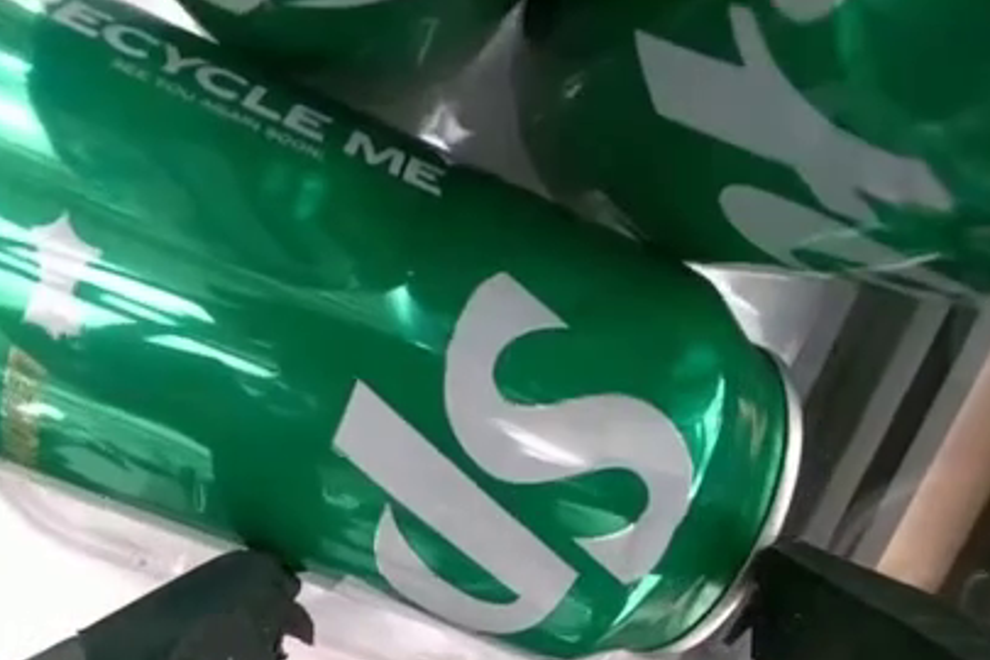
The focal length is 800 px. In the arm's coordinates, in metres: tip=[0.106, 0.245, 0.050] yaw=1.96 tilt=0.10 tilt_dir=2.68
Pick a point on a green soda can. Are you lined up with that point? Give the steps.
Green soda can: pixel (294, 355)
Where the gripper would land: (529, 565)
Gap right in the image ≈ -0.028 m
Gap up in the image ≈ 0.033 m
Image right, in the arm's axes = (cos(yaw), sin(yaw)) = (cos(1.96), sin(1.96)) = (-0.379, 0.925)
Image up, in the arm's axes = (-sin(yaw), cos(yaw)) = (-0.925, -0.379)
Move = gap right × image right + gap up × image up = -0.028 × (-0.379, 0.925) + 0.033 × (-0.925, -0.379) = (-0.020, -0.038) m
Target = tip + move = (0.106, 0.245) + (-0.020, -0.038) = (0.086, 0.207) m
Length of the move = √((-0.020)² + (-0.038)²) = 0.043 m
Lined up (within 0.02 m)? 0.043 ≥ 0.02, so no
